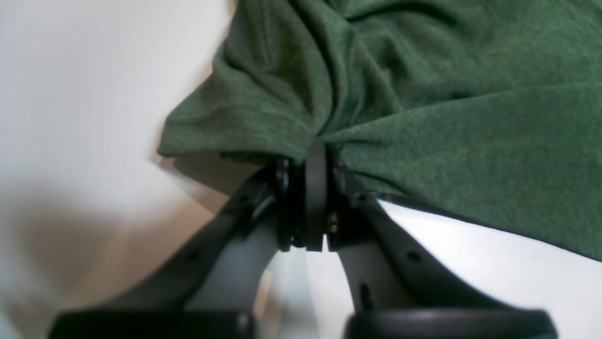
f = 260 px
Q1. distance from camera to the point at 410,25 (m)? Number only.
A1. 0.147

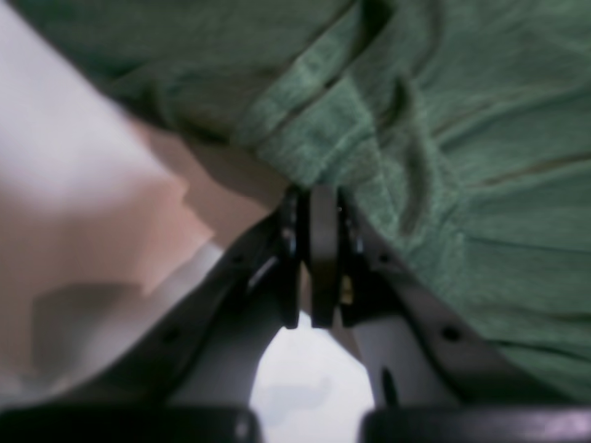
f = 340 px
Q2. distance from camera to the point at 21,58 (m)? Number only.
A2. 0.165

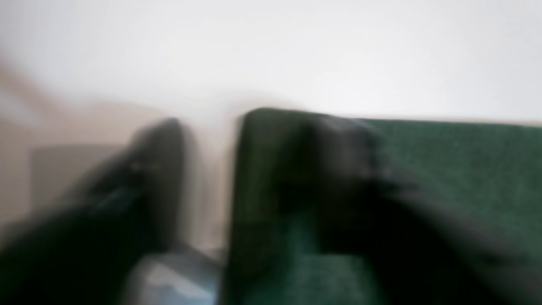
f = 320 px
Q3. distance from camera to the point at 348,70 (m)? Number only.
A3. 0.112

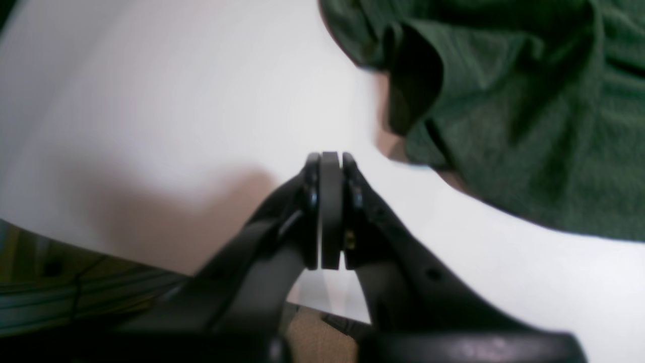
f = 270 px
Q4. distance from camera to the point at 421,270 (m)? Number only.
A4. 0.062

